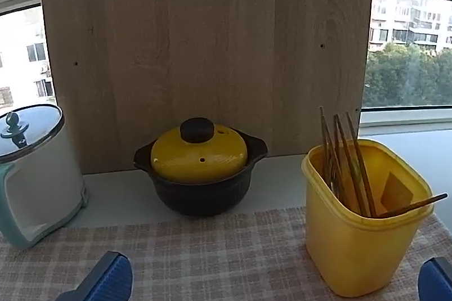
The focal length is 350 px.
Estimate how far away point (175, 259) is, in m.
0.43
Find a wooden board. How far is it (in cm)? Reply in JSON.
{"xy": [240, 25], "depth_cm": 51.9}
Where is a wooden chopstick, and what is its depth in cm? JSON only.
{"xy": [371, 206], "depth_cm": 41.2}
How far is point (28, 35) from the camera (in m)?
0.52
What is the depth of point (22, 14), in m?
0.49
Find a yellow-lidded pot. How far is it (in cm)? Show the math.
Position in the image: (200, 150)
Edges: (151, 150), (247, 150)
Size in pixels = 247 − 151 = 96 px
Physical size ≈ 14.2 cm
Distance = focal length × physical size / size in pixels = 350 × 14.2 / 96 = 51.8 cm
